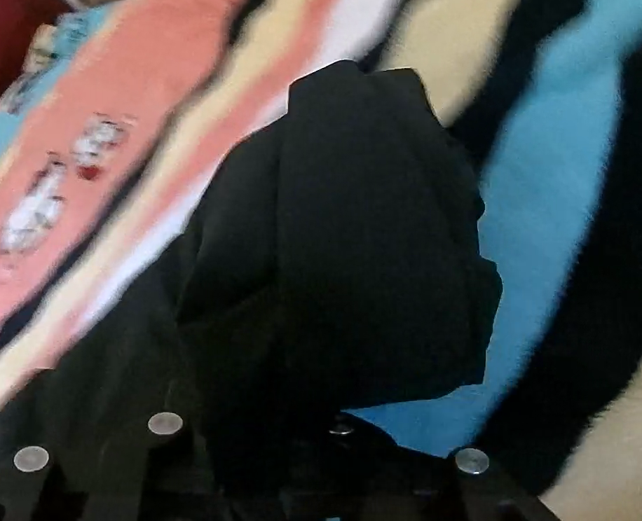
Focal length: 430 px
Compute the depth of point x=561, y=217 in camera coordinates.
11.6 centimeters or so.
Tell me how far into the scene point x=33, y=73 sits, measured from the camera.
It's about 86.1 centimeters away.
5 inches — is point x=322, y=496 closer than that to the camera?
yes
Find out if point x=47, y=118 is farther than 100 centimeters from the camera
no
